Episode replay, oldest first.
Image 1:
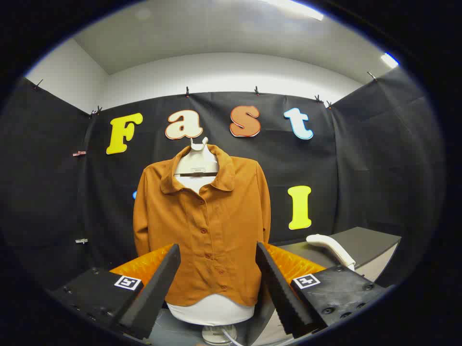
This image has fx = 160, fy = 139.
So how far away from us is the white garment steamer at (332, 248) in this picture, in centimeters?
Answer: 36.7
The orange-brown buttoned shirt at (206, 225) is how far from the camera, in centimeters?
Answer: 41.6
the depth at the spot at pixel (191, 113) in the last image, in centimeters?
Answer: 89.9
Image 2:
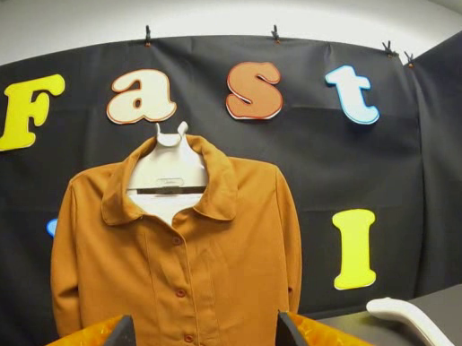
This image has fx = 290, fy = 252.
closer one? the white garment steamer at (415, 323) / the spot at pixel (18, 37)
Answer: white garment steamer at (415, 323)
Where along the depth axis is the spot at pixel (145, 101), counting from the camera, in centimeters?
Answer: 89.8
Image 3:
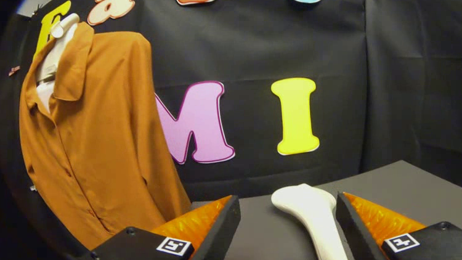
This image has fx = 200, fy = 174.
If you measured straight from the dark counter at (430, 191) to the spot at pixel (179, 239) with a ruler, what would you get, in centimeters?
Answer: 42.0
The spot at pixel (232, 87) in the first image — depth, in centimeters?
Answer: 102.2
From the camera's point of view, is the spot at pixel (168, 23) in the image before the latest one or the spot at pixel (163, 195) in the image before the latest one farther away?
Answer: spot at pixel (168, 23) in the image before the latest one
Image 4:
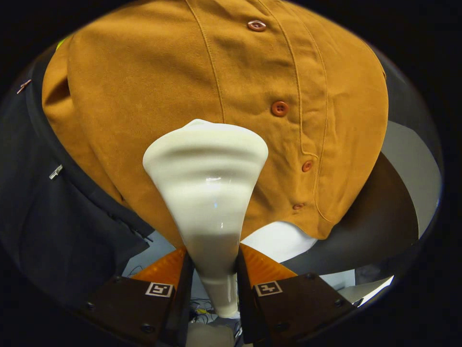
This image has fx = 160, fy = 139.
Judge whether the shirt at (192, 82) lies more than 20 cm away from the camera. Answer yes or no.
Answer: no
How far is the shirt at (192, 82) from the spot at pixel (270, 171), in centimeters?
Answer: 11.8
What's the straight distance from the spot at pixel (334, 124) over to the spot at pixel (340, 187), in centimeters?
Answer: 11.0
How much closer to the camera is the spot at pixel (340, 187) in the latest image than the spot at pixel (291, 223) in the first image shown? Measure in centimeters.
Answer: 71.8
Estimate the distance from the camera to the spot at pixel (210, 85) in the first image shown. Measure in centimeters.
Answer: 99.9
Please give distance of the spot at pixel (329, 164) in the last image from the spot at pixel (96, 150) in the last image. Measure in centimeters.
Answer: 24.9
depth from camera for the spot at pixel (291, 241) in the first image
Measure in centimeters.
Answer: 87.7
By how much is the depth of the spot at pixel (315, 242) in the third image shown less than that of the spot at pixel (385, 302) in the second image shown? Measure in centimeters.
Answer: 28.1
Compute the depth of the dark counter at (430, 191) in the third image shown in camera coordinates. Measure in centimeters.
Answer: 22.2
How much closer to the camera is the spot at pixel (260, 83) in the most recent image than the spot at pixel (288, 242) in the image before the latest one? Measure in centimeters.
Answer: 14.5
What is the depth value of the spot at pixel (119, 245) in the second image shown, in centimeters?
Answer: 42.7
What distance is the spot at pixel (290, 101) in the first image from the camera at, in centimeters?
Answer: 105.4
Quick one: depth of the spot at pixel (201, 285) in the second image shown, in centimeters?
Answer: 42.2
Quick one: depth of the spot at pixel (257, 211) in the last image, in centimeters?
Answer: 19.8
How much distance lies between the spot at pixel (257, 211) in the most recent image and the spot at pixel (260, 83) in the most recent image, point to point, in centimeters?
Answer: 16.7
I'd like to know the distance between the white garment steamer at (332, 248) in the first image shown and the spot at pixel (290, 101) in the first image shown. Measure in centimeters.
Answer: 114.8
